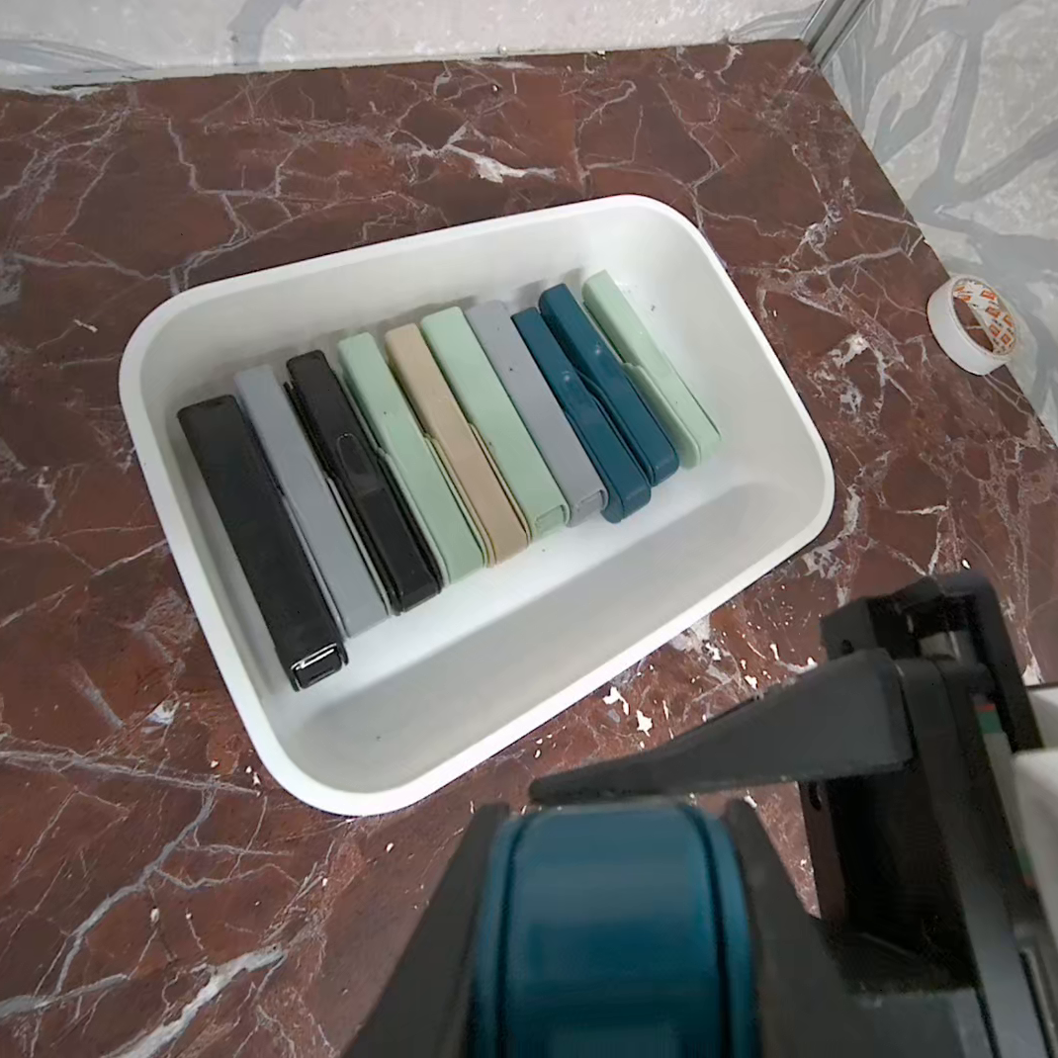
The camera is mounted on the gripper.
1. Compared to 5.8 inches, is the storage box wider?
yes
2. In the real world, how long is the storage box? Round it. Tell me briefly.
Estimated 14 inches.
